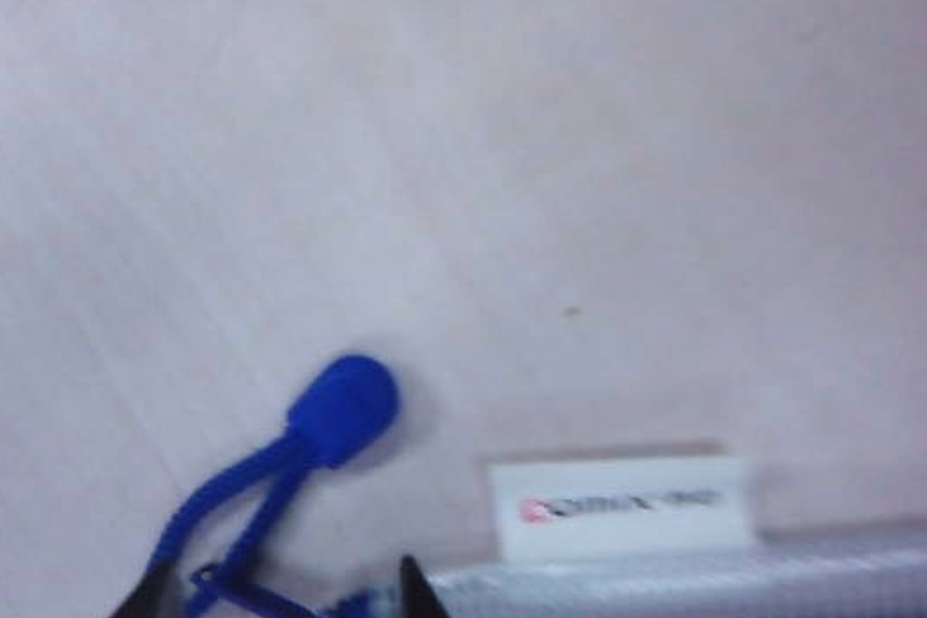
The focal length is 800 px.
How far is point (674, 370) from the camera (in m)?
0.133
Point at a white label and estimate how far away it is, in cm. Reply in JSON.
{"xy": [624, 503], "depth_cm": 13.3}
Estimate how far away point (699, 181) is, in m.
0.135
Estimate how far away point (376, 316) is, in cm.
14.3
